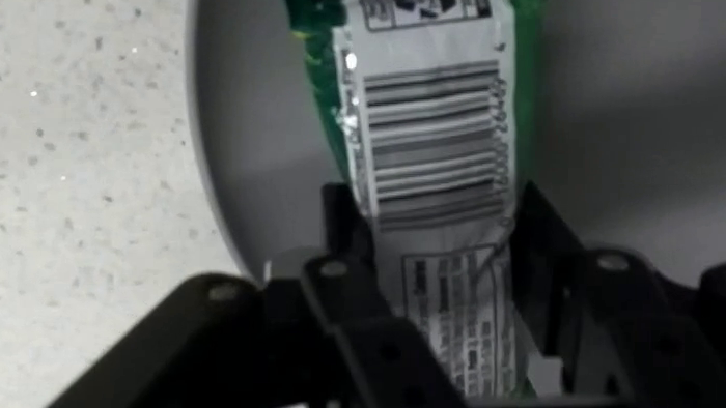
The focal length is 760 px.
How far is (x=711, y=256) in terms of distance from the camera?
0.727 ft

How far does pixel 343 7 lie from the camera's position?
135 mm

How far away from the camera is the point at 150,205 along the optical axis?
199 mm

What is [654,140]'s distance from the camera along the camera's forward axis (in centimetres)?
19.8

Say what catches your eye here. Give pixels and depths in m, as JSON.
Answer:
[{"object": "green-and-white wrapped bar", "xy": [436, 127], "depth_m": 0.145}]

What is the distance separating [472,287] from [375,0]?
0.204 ft

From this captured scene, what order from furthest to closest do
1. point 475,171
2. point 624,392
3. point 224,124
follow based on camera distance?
point 224,124 > point 475,171 > point 624,392

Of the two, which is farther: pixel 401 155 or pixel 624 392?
pixel 401 155

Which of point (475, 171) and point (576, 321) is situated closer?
point (576, 321)

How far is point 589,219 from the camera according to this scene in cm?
21.0

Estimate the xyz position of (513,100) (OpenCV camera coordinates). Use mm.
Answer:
(28, -20, 146)

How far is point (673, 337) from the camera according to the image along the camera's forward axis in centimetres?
10.3

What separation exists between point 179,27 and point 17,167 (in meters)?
0.059

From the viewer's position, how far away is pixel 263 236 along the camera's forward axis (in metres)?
0.192

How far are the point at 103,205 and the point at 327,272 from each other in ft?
0.313

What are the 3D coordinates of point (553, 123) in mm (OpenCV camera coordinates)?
(47, -20, 192)

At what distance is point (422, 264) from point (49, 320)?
0.410 feet

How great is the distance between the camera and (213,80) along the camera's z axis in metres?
0.164
